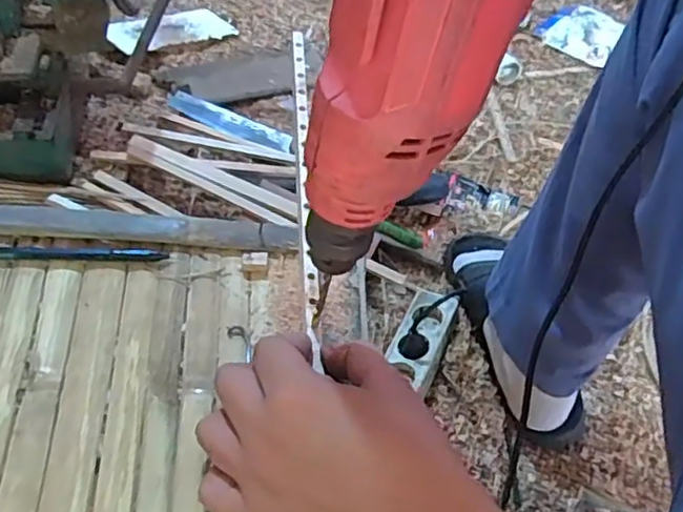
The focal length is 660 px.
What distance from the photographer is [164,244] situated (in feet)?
1.39

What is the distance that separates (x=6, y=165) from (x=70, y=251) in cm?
49.4

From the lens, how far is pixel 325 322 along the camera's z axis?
1.294 ft

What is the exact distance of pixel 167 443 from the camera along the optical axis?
13.56 inches

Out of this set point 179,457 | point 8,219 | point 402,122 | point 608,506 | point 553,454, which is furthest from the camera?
point 553,454

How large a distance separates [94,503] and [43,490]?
2.6cm

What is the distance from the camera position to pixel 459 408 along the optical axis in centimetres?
77.6

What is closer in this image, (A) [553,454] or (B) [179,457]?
(B) [179,457]

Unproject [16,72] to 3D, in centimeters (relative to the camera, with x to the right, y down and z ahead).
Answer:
(-37.6, -21.2, 76.2)

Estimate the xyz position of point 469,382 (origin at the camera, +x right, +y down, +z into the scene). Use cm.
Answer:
(15.2, 15.1, 77.7)

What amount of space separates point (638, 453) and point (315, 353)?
557mm

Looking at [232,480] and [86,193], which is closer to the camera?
[232,480]

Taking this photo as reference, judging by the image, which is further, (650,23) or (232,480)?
(650,23)

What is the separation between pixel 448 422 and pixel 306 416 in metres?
0.51

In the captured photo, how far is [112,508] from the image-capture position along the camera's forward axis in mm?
318

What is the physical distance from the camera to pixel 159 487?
1.076 feet

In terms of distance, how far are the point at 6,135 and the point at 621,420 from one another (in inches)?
31.98

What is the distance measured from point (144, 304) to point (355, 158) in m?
0.20

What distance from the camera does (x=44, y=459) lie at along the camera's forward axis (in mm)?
329

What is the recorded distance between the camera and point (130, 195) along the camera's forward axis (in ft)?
2.75

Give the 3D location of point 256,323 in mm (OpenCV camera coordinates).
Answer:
(-52, 41, 399)

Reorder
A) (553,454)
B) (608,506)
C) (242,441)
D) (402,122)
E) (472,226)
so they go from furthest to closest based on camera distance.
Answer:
1. (472,226)
2. (553,454)
3. (608,506)
4. (242,441)
5. (402,122)

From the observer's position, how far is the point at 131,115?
0.95 metres
